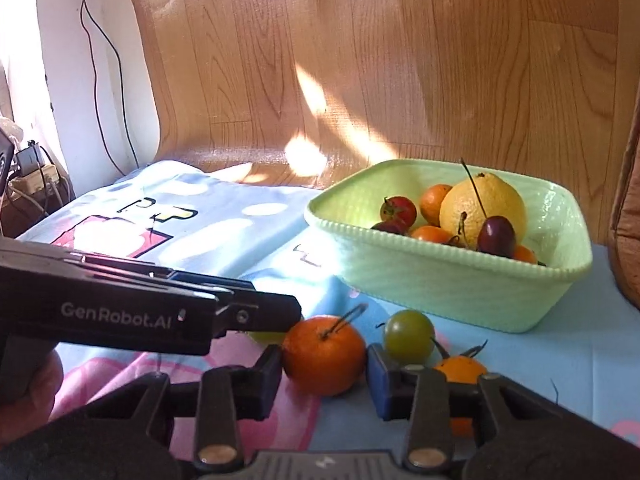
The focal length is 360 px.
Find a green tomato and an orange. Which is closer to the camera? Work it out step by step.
Green tomato: at (408, 332), depth ≈ 16.1 cm
Orange: at (324, 359), depth ≈ 13.2 cm
Depths: 13.2 < 16.1
Closer: orange
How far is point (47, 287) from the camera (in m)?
0.074
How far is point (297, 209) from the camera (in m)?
0.353
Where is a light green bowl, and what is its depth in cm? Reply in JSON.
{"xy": [469, 286], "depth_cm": 17.0}
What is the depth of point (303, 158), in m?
0.447
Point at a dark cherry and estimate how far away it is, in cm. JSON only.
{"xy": [498, 235], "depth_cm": 18.6}
